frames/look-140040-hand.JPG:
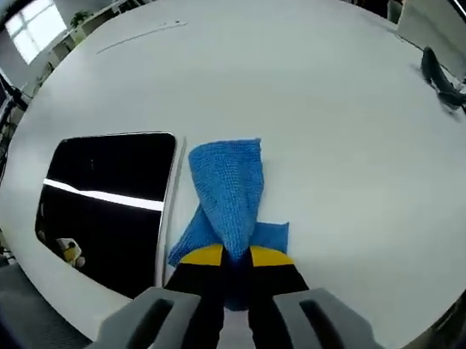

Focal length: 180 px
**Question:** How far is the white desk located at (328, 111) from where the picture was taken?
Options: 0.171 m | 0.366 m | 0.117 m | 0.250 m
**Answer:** 0.171 m

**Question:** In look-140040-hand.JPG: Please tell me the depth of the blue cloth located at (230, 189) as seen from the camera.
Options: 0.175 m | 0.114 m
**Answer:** 0.114 m

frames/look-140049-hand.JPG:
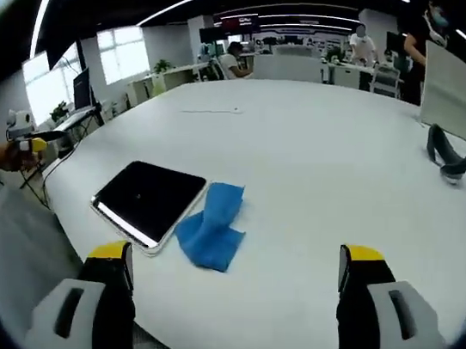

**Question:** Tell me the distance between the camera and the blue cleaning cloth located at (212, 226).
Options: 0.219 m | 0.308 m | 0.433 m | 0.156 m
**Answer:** 0.219 m

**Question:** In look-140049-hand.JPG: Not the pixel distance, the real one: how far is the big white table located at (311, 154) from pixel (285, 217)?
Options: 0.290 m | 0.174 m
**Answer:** 0.174 m

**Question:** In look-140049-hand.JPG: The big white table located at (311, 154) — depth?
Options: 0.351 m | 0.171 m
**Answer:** 0.351 m

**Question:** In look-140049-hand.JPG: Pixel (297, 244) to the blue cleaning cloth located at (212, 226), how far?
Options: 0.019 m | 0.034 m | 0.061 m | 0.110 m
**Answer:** 0.110 m

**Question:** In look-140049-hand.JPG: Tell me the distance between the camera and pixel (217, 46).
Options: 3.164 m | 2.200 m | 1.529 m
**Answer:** 3.164 m

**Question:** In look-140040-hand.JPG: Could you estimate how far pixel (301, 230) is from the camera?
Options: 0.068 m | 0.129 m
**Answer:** 0.129 m

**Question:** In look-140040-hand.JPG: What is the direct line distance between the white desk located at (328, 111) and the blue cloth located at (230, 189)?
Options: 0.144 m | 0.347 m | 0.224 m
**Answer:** 0.144 m

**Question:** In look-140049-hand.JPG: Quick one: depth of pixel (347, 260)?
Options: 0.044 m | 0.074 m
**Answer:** 0.074 m

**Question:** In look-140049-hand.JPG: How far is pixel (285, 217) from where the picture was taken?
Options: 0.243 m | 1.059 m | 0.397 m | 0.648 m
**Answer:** 0.243 m

